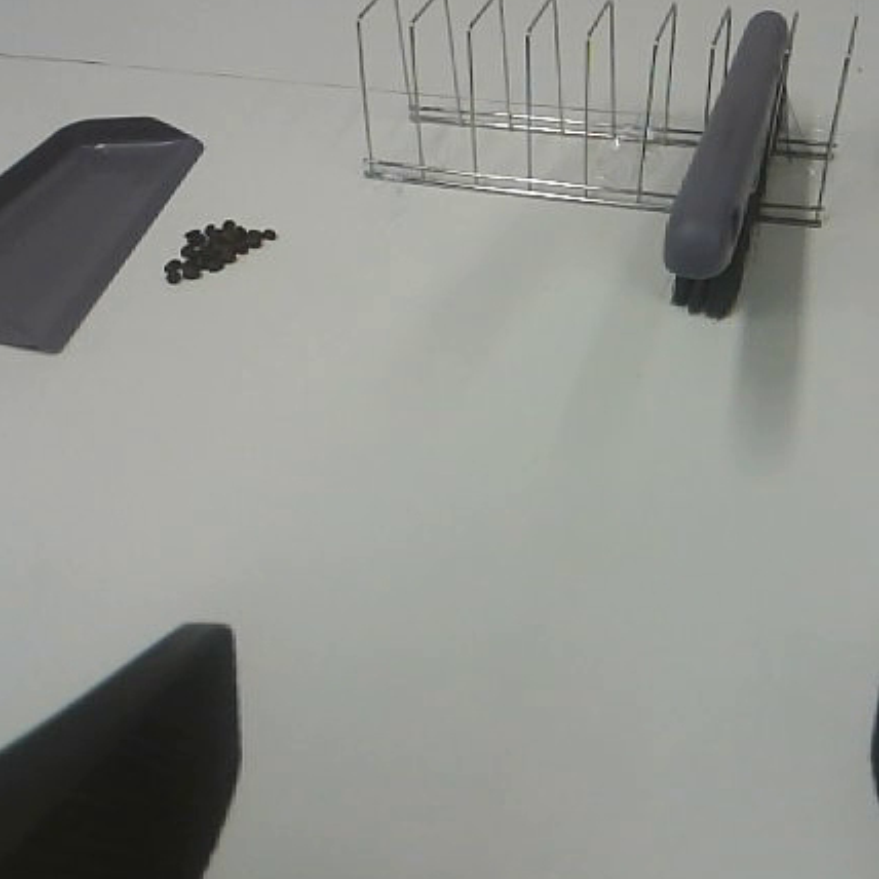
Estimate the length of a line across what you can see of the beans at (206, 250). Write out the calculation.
Real size ≈ 6.0 cm
Endpoints: (165, 265), (262, 230)
Size in pixels = √((262 − 165)² + (265 − 230)²) = 103 px
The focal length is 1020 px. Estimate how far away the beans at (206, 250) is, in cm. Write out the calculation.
Distance = focal length × real size ÷ size in pixels = 1020 × 6.0 ÷ 103 = 59.4 cm
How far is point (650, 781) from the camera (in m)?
0.380
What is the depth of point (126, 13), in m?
0.836
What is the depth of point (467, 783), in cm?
37.9
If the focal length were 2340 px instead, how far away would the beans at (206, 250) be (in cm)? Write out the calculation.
Distance = focal length × real size ÷ size in pixels = 2340 × 6.0 ÷ 103 = 136.3 cm
